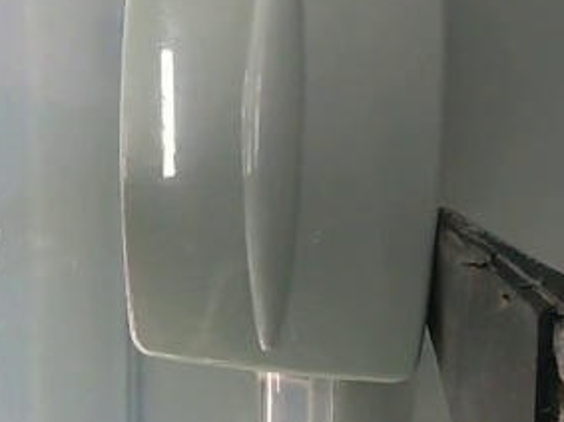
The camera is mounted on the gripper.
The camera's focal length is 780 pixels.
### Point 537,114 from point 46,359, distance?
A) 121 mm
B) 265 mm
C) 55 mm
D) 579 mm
A

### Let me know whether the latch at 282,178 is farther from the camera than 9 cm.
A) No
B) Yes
B

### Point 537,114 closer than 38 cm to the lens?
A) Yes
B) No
A

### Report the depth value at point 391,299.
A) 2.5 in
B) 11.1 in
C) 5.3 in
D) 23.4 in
C

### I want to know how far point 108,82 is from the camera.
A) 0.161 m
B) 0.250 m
A

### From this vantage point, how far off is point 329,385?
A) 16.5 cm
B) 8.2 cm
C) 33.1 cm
A

